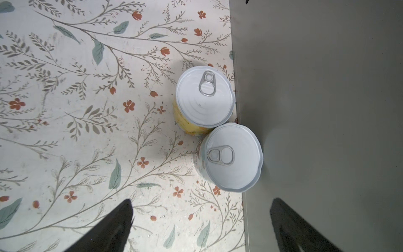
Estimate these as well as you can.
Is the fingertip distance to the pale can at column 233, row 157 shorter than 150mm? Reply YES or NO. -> YES
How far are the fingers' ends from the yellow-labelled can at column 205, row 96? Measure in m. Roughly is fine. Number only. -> 0.12
